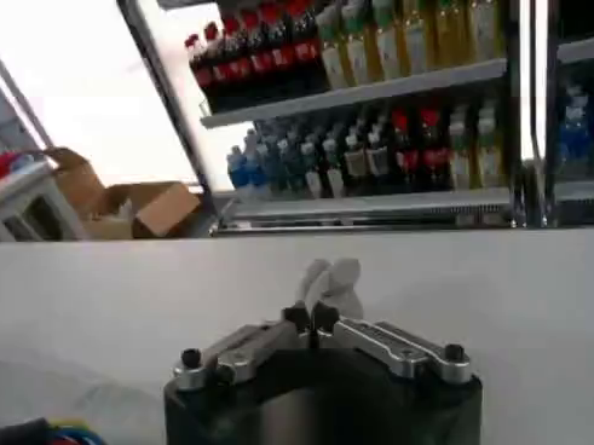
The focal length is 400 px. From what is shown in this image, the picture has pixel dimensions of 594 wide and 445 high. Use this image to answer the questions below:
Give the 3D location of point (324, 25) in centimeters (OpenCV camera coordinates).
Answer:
(7.1, -50.0, 102.5)

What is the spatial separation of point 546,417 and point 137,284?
38.5 centimetres

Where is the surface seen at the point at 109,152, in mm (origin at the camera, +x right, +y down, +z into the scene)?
(-1200, -444, 2571)

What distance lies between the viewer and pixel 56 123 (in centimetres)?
261.8

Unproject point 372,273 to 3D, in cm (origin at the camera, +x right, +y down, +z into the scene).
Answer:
(6.3, 4.3, 33.3)

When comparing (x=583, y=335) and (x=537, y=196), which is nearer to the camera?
(x=583, y=335)

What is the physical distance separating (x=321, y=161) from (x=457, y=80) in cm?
45.3

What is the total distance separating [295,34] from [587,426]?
3.489 feet

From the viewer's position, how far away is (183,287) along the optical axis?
1.324ft

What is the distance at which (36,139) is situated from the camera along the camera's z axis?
9.194 ft

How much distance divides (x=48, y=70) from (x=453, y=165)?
7.866 ft

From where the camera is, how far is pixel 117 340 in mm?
364

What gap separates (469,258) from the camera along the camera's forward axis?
31.3 centimetres

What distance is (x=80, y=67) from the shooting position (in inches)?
88.63

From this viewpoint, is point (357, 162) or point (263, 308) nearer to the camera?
point (263, 308)

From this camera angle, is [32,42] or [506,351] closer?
[506,351]

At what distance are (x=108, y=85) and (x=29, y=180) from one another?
1.303 m

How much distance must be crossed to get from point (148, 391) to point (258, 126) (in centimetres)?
131.8

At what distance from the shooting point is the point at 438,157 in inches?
41.87

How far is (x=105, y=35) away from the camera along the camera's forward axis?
81.30 inches

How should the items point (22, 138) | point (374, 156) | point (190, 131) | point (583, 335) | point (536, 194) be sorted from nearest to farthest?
point (583, 335)
point (536, 194)
point (374, 156)
point (190, 131)
point (22, 138)

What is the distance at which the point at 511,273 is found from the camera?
0.287 metres

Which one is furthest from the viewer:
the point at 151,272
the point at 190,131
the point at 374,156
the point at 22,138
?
the point at 22,138
